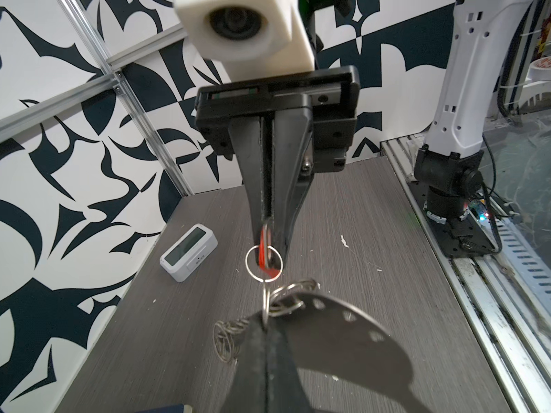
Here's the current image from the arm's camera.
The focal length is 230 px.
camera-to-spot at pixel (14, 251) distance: 423 millimetres
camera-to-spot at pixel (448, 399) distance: 302 millimetres
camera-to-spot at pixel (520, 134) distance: 579 millimetres
